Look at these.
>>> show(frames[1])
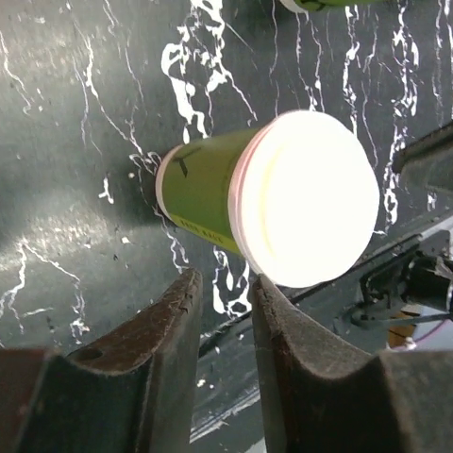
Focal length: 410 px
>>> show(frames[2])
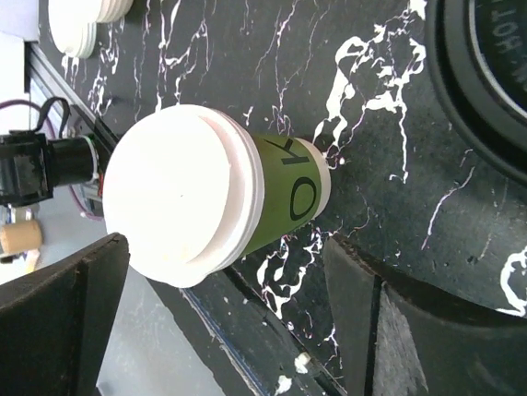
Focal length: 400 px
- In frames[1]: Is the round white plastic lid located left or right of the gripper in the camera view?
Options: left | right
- right
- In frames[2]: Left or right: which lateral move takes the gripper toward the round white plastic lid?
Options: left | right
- left
